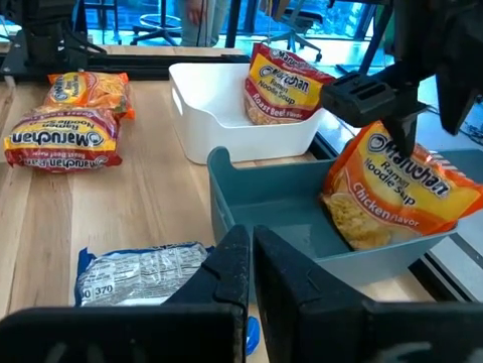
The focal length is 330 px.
Question: If the arm reached for the image centre instead of the orange Maruchan packet at (403, 192), which way would it need to shift to reach the orange Maruchan packet at (403, 192), right or left?
Answer: right

Question: To keep a tool well away from the pink-red packet at (282, 85), on which side of the orange Maruchan packet at (403, 192) should it wait, left or right in the image?
Answer: right

Question: If two balls were rolled at equal speed straight from the camera, one to the pink-red packet at (282, 85) and one to the orange Maruchan packet at (403, 192), which object would be hit first, the orange Maruchan packet at (403, 192) or the pink-red packet at (282, 85)?
Answer: the orange Maruchan packet

